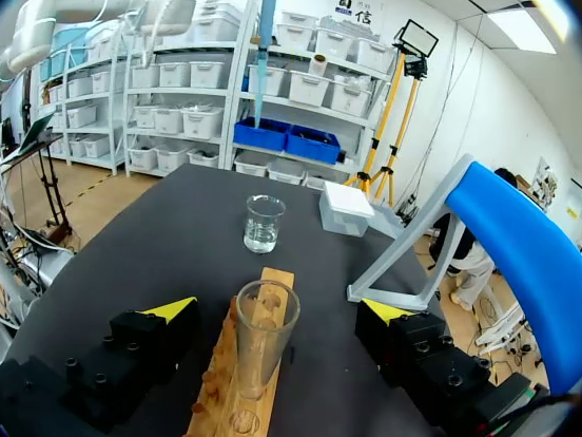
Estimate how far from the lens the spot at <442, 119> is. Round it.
1.8m from the camera.
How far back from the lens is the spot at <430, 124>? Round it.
Somewhere near 1.9m.
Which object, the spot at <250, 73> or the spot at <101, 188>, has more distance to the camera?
The farther one is the spot at <101, 188>.
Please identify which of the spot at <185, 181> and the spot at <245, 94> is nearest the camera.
The spot at <185, 181> is nearer the lens.
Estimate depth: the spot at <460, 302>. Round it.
It's about 1.4m away.
